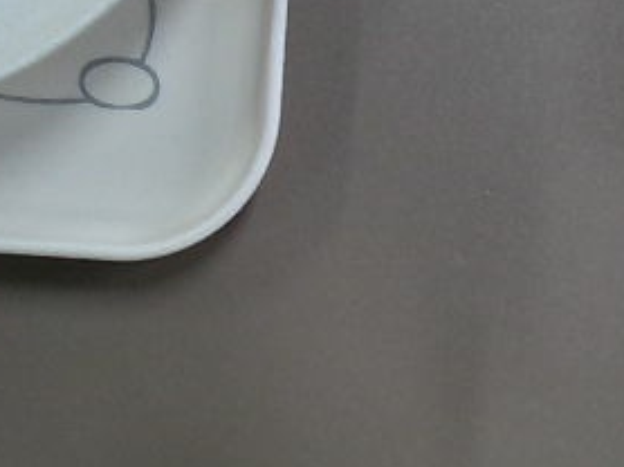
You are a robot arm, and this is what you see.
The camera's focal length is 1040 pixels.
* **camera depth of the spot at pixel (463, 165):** 244 mm
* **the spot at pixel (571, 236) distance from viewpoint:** 243 mm
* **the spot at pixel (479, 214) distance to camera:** 243 mm
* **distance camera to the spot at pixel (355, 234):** 243 mm
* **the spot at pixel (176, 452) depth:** 238 mm
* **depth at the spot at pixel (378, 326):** 241 mm
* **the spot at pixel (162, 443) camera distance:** 238 mm
